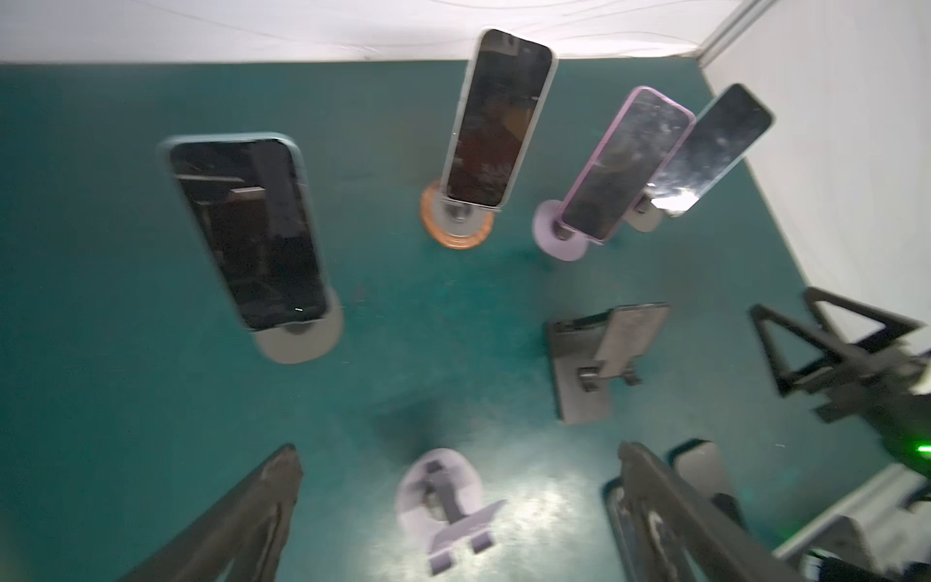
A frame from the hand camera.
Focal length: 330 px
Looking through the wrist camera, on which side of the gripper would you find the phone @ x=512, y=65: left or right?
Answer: Right.
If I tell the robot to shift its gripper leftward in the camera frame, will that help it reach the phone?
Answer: No.
